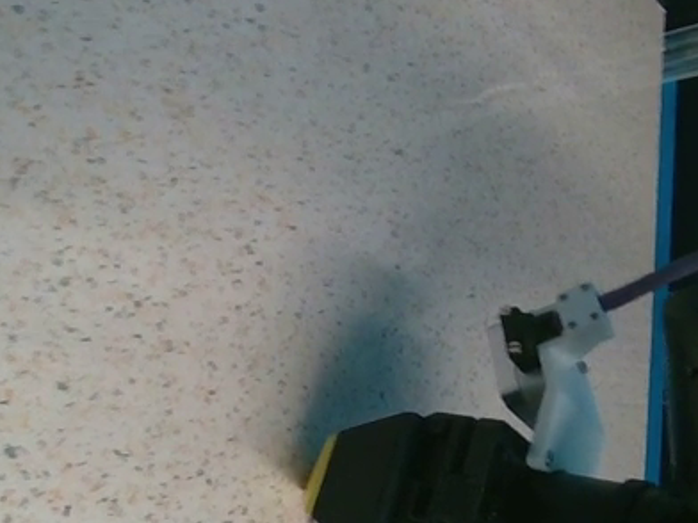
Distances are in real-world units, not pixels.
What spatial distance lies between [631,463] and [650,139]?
30.0 centimetres

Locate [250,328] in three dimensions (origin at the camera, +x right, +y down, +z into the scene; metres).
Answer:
(-0.042, 0.028, 0.290)

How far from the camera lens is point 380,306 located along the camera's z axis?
356mm

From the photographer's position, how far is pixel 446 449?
0.25 metres

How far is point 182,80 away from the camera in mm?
273

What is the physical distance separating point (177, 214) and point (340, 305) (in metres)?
0.10

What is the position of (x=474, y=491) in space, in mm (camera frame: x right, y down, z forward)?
(43, 80, 237)

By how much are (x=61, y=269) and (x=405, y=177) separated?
7.99 inches

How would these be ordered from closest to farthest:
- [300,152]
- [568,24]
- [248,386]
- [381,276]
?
[248,386] → [300,152] → [381,276] → [568,24]

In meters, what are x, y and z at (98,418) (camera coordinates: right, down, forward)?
(-0.088, 0.055, 0.235)

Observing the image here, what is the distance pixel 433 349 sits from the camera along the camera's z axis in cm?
39.0

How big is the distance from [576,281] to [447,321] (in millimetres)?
178

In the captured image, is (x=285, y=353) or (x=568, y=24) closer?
(x=285, y=353)

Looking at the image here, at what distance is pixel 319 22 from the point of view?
33.6 cm

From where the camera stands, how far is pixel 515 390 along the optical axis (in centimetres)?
28.6

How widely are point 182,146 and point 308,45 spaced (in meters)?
0.09

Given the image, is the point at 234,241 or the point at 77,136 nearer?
the point at 77,136

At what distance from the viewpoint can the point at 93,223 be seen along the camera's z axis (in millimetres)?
239

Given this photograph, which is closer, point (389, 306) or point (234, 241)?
point (234, 241)

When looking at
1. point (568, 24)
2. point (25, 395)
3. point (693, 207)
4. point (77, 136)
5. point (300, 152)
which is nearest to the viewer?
point (25, 395)

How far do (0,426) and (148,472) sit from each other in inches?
2.33

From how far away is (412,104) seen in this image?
388 mm

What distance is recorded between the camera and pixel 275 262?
30.3cm
